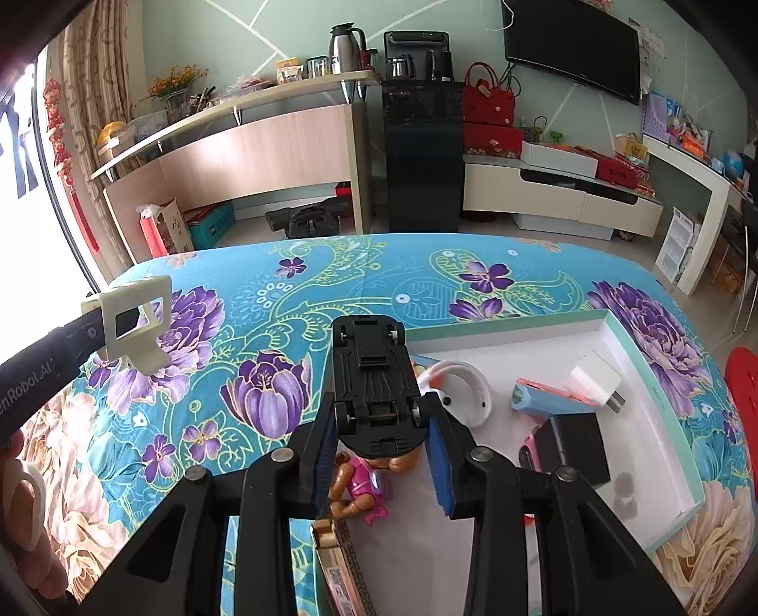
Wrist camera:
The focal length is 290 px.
Turned a quarter turn clockwise, would the black toy car sit above the white plug in the picture? yes
Sliding the pink doll away from the white plug? Push it right or left, as the camera sees it? left
Which way in the image would the pink doll need to slide to cover the black block near <576, 448>, right or left? right
If a fog effect that thickens with distance were added to this image, which of the white plug or the black toy car would look more washed out? the white plug
Which side of the black toy car, right or left as the camera sees it, would you poke so that it slides closer to the black block near <576, 448>? left
